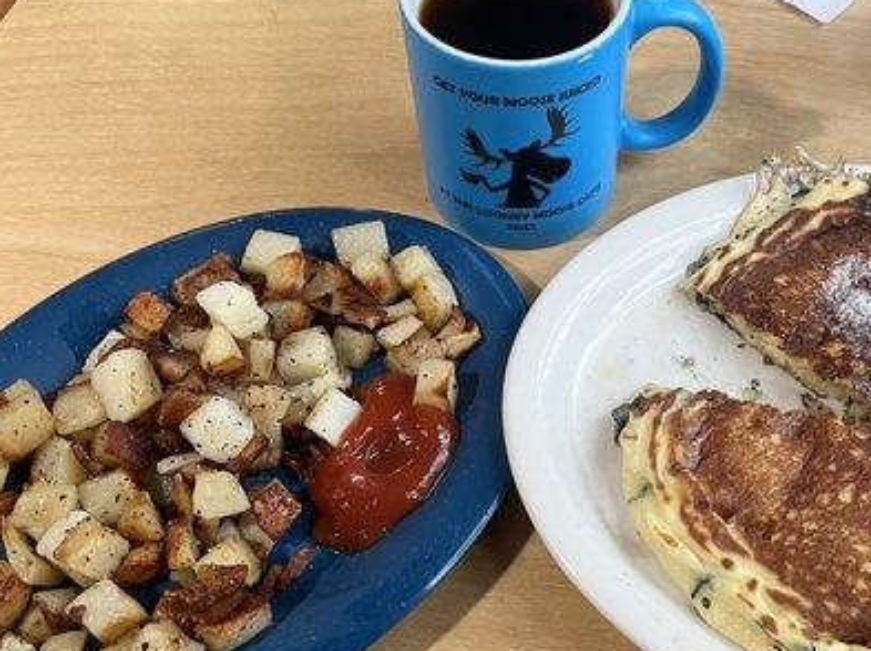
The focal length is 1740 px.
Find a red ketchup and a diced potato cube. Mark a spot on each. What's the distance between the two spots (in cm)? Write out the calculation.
Red ketchup: pixel (382, 466), depth ≈ 62.6 cm
Diced potato cube: pixel (83, 548), depth ≈ 59.3 cm
Offset across the image ≈ 10.2 cm
Depth offset = 62.6 − 59.3 = 3.3 cm
Distance = √(offset across the image² + depth offset²) = √(10.2² + 3.3²) = 10.7 cm
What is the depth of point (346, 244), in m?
0.68
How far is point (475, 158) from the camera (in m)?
0.67
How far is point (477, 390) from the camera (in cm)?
65.3
